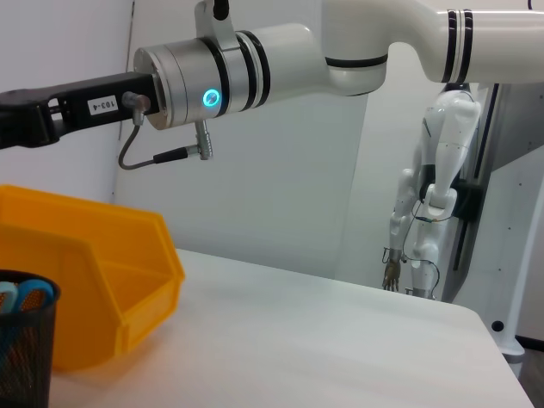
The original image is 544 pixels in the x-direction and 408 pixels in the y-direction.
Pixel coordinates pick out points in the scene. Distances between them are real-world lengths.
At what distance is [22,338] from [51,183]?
434 millimetres

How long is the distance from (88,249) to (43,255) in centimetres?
4.2

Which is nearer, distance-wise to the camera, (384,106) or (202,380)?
(202,380)

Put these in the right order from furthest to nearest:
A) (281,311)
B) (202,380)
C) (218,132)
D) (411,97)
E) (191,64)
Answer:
(411,97) > (218,132) > (281,311) > (202,380) > (191,64)

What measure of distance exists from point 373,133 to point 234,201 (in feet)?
5.853

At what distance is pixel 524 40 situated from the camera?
17.55 inches

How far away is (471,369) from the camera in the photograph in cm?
57.3

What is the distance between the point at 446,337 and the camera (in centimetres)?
65.4

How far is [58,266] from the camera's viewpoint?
0.420 metres

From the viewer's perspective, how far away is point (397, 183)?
2.535 m

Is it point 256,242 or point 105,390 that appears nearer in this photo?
point 105,390

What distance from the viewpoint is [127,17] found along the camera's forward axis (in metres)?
0.854

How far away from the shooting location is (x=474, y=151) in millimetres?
1957

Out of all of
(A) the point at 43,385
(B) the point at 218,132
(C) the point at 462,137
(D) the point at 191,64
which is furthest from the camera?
(C) the point at 462,137

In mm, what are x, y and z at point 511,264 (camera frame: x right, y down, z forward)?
(862, 219, 1914)

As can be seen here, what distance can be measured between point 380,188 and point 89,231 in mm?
2137

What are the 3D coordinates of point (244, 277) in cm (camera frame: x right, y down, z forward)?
(-4.0, 10.8, 76.4)

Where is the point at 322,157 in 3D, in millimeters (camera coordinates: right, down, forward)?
(81, -74, 842)

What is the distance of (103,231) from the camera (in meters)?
0.542

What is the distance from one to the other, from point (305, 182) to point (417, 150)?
4.578ft

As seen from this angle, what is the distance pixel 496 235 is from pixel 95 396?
5.827 feet

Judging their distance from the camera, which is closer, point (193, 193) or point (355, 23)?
point (355, 23)

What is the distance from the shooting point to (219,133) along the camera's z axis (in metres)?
0.864
